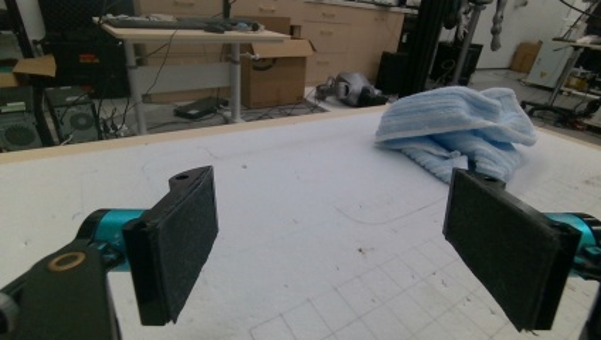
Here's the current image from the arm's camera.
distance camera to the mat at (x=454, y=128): 34.6 cm
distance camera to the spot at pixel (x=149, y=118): 201.0 cm
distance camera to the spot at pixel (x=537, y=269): 6.4 cm
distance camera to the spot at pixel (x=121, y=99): 218.3 cm
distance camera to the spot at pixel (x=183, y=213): 7.8 cm
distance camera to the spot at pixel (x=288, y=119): 46.7 cm
